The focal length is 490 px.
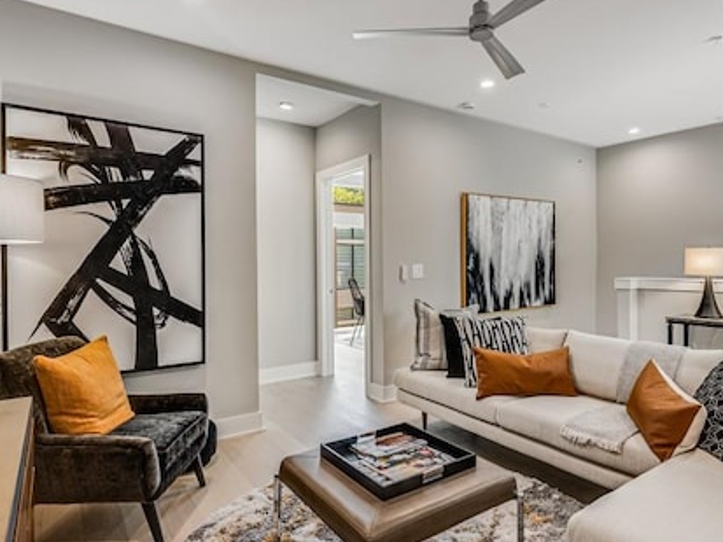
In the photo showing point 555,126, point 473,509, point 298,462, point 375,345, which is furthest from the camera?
point 555,126

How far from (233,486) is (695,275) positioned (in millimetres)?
4763

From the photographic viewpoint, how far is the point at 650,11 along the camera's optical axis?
276 cm

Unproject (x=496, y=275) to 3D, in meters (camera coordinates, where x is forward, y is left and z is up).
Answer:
(5.06, -1.45, -0.05)

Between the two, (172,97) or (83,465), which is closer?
(83,465)

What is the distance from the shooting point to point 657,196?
561 centimetres

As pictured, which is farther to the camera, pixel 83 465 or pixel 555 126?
pixel 555 126

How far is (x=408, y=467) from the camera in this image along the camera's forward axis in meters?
1.90

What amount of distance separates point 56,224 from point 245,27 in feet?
5.40

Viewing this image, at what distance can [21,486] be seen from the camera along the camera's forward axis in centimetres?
115

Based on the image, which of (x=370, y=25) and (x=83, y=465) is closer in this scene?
(x=83, y=465)

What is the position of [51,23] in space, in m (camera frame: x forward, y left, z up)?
(2.96, 1.80, 1.45)

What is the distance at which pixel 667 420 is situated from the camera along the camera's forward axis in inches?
81.4

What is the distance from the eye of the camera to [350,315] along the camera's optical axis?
9314 mm

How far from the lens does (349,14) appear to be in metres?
2.90

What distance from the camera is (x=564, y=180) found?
581 centimetres

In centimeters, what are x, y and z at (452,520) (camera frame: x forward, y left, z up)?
(170, -33, -88)

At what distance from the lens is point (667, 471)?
1.85 m

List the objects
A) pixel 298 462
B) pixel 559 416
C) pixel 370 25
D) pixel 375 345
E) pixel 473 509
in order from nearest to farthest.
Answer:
pixel 473 509
pixel 298 462
pixel 559 416
pixel 370 25
pixel 375 345

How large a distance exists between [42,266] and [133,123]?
1031mm

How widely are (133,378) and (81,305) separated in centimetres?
57

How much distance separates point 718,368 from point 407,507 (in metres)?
1.69

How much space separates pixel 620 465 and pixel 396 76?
10.2ft
